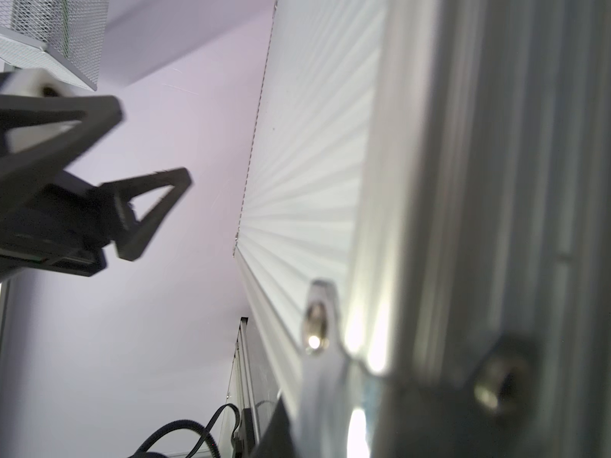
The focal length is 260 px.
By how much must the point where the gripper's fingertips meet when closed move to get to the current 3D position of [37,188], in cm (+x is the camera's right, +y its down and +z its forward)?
(-13.7, -6.7, 3.8)

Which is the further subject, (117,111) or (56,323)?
(56,323)

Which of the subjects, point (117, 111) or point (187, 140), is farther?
point (187, 140)

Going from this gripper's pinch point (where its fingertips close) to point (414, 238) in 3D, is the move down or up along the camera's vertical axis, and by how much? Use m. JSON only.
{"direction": "up", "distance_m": 0.046}

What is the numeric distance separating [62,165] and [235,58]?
1.503ft

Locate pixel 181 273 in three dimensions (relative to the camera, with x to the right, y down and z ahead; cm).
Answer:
(-24.4, 8.3, 53.2)

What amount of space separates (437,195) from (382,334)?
33mm

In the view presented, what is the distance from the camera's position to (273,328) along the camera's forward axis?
11.5cm

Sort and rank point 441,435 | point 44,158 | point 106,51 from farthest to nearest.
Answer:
point 106,51 > point 44,158 > point 441,435

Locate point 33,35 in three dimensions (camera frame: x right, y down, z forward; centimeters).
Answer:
(-30.2, -20.2, 30.2)

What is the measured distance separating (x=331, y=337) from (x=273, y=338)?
4.6 centimetres

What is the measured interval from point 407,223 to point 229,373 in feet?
0.24

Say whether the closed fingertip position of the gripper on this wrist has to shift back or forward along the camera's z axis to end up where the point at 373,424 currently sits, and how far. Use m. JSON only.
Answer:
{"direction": "back", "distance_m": 0.040}

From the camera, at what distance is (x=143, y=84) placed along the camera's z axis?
476 millimetres

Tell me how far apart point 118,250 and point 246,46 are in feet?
1.50

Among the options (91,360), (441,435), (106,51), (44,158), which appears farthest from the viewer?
(91,360)

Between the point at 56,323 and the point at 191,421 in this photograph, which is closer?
the point at 191,421

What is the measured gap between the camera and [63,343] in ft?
1.64

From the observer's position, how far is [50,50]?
1.033 ft

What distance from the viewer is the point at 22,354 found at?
0.49 m

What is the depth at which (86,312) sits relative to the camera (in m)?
0.50

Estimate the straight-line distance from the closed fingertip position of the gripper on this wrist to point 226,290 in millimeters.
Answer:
498

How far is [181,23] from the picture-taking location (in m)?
0.48

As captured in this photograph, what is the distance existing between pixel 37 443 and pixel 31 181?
654 mm

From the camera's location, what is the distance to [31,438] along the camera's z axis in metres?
0.51

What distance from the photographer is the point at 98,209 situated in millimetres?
210

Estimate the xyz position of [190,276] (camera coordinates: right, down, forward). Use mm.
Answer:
(-229, 89, 537)
